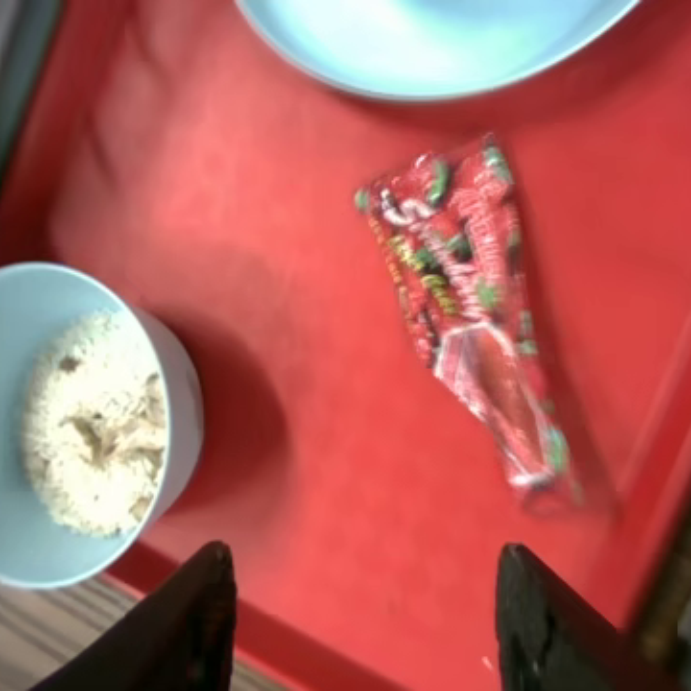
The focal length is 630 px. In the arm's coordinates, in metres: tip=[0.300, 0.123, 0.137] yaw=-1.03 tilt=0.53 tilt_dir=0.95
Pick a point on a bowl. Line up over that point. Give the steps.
Bowl: at (0, 319)
Where the gripper would land: (452, 456)
Offset right in the image ≈ -0.179 m
Offset up in the image ≈ 0.052 m
Image right, in the arm's axes = (cos(yaw), sin(yaw)) = (cos(-1.03), sin(-1.03)) = (0.515, -0.857)
Image up, in the arm's axes = (-sin(yaw), cos(yaw)) = (0.857, 0.515)
Move = offset right * image right + offset up * image up = -0.179 * (0.515, -0.857) + 0.052 * (0.857, 0.515) = (-0.048, 0.180) m
New position = tip + move = (0.300, 0.123) + (-0.048, 0.180) = (0.252, 0.303) m
Distance to move = sqrt((-0.048)^2 + 0.180^2) = 0.186 m
Lined up to begin with (within 0.02 m)? 0.186 >= 0.02, so no
